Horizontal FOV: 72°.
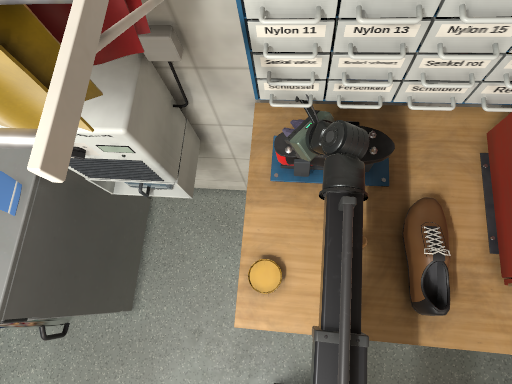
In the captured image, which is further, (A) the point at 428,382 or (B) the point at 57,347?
(B) the point at 57,347

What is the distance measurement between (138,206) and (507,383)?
183.2 centimetres

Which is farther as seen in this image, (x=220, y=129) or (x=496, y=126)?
(x=220, y=129)

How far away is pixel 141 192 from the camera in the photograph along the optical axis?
1161 millimetres

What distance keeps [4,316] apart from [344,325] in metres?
0.961

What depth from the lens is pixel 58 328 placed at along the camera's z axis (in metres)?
1.771

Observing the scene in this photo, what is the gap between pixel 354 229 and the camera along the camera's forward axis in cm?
57.0

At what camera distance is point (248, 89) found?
3.099ft

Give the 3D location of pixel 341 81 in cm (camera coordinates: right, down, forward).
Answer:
(14.8, -19.1, 61.4)

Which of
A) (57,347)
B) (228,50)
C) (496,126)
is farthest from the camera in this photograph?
(57,347)

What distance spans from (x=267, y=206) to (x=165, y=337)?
113.6 cm

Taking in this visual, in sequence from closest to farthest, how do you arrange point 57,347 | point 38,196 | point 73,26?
1. point 73,26
2. point 38,196
3. point 57,347

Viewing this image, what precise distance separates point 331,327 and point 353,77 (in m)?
0.406

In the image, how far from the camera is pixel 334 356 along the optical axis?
513 millimetres

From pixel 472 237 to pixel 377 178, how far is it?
256 mm

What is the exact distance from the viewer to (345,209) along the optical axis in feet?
1.761

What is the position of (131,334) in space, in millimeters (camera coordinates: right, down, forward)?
(-607, 694, 1727)

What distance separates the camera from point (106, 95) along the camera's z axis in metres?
0.769

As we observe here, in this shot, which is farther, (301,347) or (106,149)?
(301,347)

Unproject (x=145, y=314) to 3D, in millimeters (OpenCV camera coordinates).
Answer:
(-545, 604, 1747)

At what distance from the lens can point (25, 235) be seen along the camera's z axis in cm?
103.6

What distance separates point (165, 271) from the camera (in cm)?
179.7

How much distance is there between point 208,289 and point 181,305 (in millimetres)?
152
